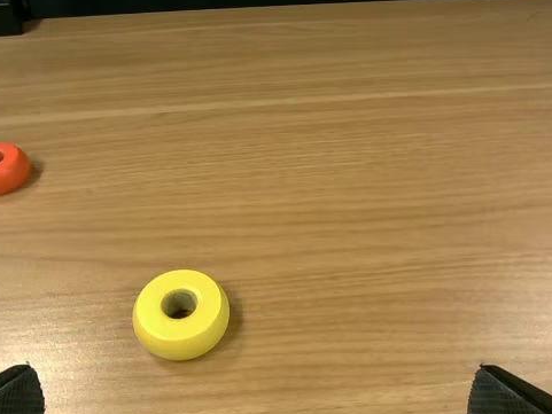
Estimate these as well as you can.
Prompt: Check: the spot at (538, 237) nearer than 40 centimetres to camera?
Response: Yes

